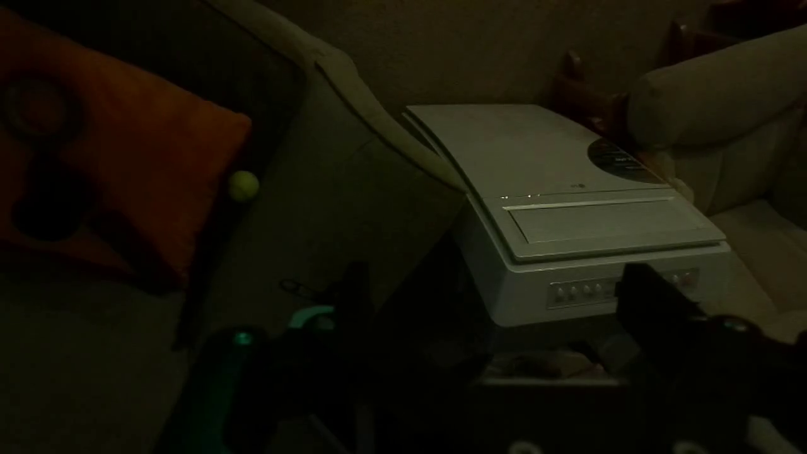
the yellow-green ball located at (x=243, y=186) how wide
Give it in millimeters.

I'd estimate 57 mm.

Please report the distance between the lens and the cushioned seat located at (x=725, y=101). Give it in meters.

The cushioned seat located at (x=725, y=101) sits about 1.097 m away.

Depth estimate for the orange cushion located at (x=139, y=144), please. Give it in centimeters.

That's 74.6 cm.

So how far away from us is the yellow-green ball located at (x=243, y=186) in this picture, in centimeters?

89.9 cm or so.

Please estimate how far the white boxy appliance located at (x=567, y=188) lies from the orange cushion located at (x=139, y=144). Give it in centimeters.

That's roughly 77.2 cm.

